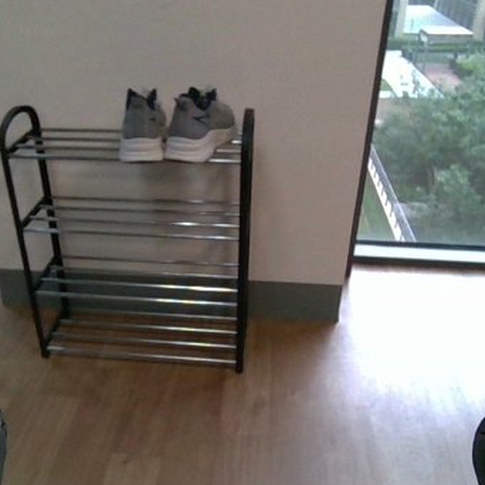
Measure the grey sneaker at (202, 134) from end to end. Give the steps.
Physical size ≈ 13.2 cm
Opposite edges: (199, 161), (207, 91)
Apparent size = √((207 − 199)² + (161 − 91)²) = 70 px
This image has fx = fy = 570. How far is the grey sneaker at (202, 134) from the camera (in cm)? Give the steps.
Distance = focal length × physical size ÷ apparent size = 570 × 13.2 ÷ 70 = 107.5 cm
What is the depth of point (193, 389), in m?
1.224
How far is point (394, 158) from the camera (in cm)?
154.9
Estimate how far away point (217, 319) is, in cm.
136.7
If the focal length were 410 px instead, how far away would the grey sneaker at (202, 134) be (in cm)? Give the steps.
Distance = focal length × physical size ÷ apparent size = 410 × 13.2 ÷ 70 = 77.3 cm
